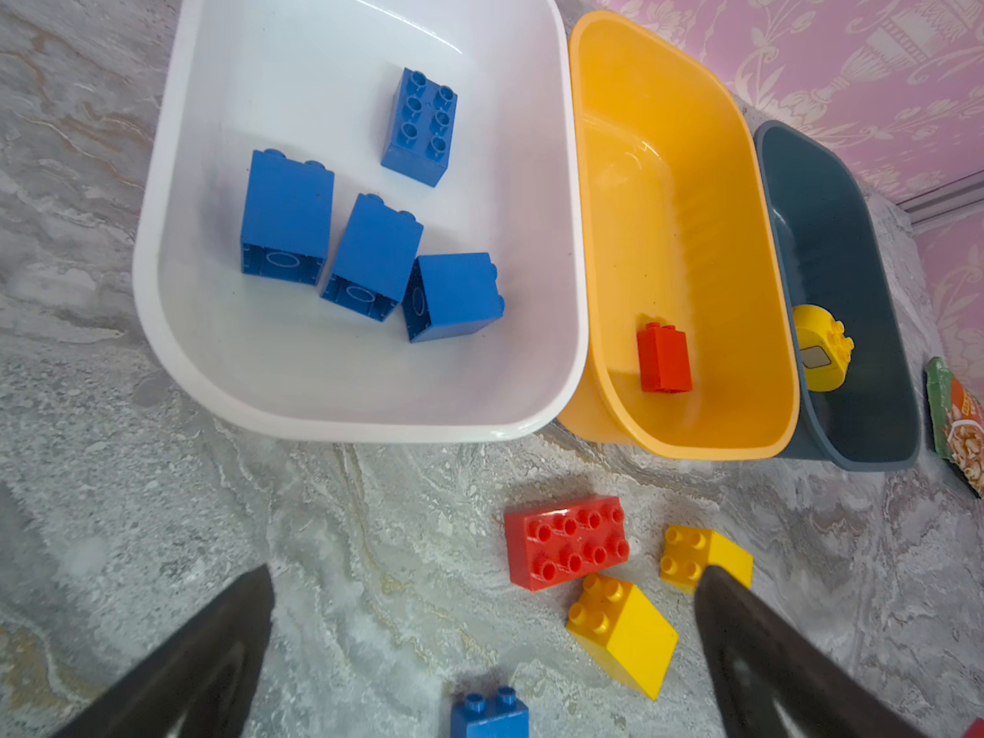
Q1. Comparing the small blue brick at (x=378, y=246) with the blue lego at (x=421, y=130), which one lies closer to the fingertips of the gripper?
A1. The small blue brick

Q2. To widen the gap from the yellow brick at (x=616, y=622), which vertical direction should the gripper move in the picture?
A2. Up

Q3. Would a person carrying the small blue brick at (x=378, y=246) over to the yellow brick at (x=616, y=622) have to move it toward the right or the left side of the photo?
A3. Right

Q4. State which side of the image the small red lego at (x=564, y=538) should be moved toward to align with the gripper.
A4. Left

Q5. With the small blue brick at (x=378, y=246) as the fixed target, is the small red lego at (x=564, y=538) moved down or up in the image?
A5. Up

